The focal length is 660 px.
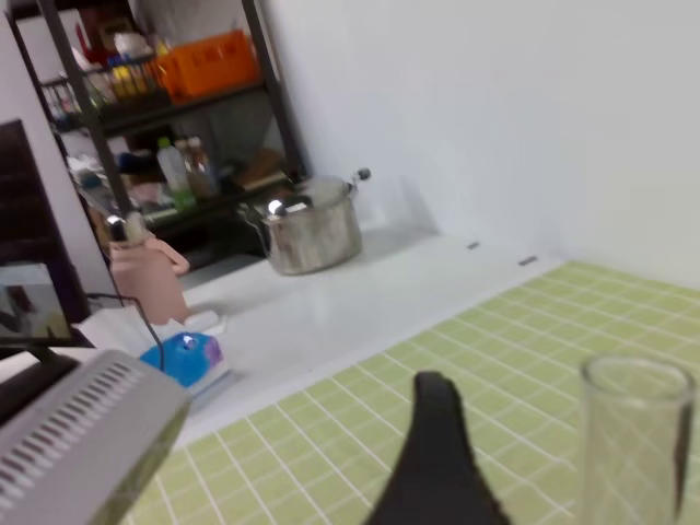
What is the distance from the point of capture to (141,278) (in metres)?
1.131

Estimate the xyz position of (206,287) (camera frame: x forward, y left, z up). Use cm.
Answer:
(139.2, 27.7, -1.3)

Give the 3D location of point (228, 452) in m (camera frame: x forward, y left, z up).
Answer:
(0.741, 0.123, -0.191)

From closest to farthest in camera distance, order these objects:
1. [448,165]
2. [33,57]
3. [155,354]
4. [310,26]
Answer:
[155,354]
[448,165]
[310,26]
[33,57]

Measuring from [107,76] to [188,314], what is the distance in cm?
86.1

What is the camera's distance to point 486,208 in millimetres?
1188

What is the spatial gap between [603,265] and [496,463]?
1.554ft

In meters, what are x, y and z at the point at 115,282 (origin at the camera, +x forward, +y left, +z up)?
(1.145, 0.382, -0.003)

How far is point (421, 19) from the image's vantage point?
1163 millimetres

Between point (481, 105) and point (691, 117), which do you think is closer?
point (691, 117)

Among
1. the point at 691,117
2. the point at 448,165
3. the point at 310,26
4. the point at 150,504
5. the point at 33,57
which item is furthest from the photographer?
the point at 33,57

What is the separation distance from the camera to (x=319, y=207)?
51.03 inches

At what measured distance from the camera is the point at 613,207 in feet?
3.012

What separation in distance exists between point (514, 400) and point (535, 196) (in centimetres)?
46.0

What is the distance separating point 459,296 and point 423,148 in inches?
15.89

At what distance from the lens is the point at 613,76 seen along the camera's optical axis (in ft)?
2.764

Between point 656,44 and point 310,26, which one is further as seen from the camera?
point 310,26

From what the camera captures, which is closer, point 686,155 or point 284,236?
point 686,155

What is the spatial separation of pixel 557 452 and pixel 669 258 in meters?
0.387

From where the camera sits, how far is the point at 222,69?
1.809 meters

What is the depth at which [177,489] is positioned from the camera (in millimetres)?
695

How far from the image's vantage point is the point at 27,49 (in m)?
2.809

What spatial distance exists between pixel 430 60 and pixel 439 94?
0.197 ft
